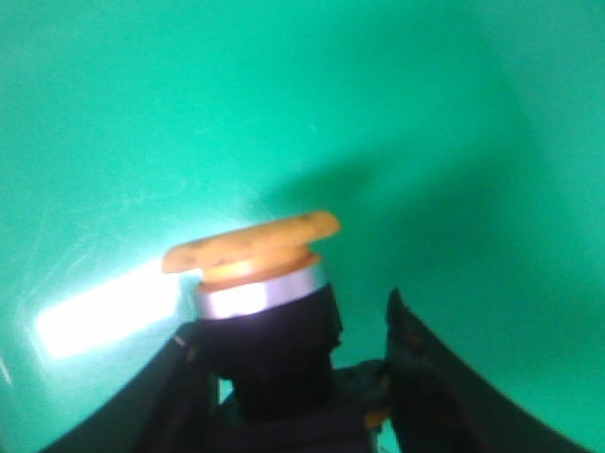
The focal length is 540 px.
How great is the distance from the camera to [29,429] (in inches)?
6.80

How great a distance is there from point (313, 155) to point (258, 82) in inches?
1.08

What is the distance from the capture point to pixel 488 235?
164 mm

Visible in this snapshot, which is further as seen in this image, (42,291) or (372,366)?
(42,291)

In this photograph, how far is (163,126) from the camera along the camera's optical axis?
0.534 ft

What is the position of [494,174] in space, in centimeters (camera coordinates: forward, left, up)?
(16.2, -5.7, 1.5)

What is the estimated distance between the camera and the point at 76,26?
0.524 ft

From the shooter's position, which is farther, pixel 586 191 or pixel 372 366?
pixel 586 191

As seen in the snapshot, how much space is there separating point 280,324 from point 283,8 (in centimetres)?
10.1

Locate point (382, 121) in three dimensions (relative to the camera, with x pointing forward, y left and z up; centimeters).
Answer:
(16.2, -2.4, 3.2)

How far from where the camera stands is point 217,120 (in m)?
0.162

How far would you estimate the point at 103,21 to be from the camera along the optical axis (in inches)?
6.28

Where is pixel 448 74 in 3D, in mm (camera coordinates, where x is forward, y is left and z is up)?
(163, -44, 46)

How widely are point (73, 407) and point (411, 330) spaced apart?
0.391ft

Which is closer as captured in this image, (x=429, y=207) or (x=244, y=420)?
(x=244, y=420)

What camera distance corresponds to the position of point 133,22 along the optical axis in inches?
6.29

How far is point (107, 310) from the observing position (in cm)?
16.8

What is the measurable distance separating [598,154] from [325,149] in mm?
79

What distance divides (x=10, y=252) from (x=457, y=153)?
0.460ft

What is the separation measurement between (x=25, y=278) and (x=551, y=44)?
0.172 m

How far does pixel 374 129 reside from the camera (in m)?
0.162
